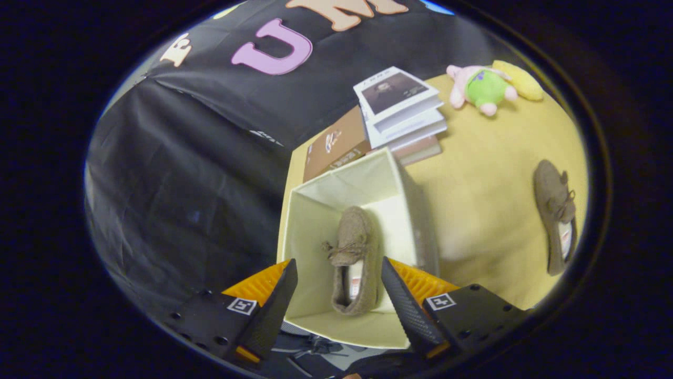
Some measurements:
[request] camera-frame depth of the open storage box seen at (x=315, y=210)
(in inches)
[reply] Approximately 12.6 inches.
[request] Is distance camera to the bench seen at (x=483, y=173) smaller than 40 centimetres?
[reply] Yes.
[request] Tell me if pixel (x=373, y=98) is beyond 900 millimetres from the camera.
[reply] No.
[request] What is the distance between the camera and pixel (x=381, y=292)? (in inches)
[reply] I'd estimate 9.9 inches.
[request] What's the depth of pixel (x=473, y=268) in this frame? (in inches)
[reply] Estimated at 7.7 inches.
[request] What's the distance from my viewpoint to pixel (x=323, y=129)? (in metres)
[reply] The depth is 0.831 metres.
